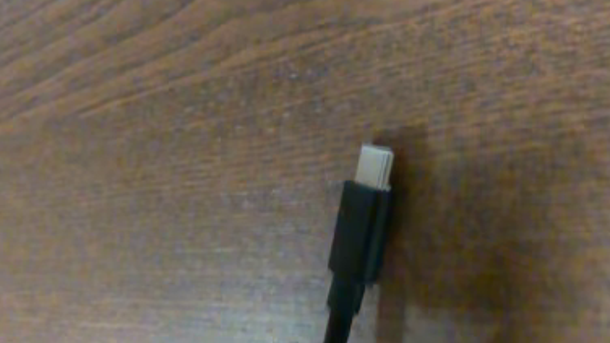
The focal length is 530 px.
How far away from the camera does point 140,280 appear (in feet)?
0.49

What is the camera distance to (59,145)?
16.3cm

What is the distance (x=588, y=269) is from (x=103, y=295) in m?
0.13

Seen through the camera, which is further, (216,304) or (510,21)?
(216,304)

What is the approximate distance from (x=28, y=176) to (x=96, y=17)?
0.06m

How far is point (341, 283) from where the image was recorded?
0.10 meters

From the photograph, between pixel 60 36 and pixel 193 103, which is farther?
pixel 60 36

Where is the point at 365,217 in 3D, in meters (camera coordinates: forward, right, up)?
(0.098, 0.011, -0.009)

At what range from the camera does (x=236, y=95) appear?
122 millimetres

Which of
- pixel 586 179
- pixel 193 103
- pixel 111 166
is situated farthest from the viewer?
pixel 111 166

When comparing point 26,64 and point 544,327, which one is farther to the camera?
point 26,64

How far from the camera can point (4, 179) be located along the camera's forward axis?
18.3 centimetres

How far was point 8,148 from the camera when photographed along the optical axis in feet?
0.59

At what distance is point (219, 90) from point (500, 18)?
6.4 centimetres

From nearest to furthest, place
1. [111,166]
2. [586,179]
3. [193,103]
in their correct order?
1. [586,179]
2. [193,103]
3. [111,166]

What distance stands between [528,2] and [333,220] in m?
0.05

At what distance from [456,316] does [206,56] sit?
0.262 ft

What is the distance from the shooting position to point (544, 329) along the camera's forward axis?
0.293 feet

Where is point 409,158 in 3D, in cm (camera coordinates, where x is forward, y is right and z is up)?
(10.0, 2.0, 0.2)

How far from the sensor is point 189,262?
0.14 meters

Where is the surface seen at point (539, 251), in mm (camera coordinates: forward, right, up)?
(89, 40, -14)

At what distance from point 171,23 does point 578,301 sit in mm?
107

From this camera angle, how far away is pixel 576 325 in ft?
0.28
